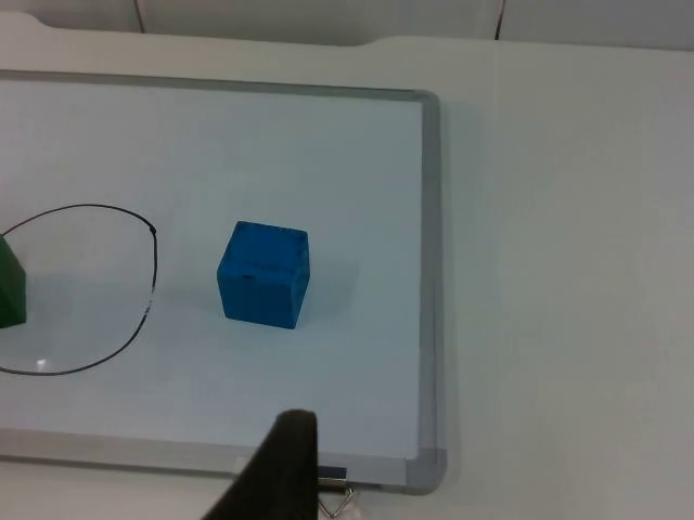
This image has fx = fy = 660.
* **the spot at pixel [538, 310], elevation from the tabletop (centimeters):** 0.0
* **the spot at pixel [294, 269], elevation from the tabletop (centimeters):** 5.5
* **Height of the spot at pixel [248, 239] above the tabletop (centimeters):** 5.7
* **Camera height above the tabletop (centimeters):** 38.0
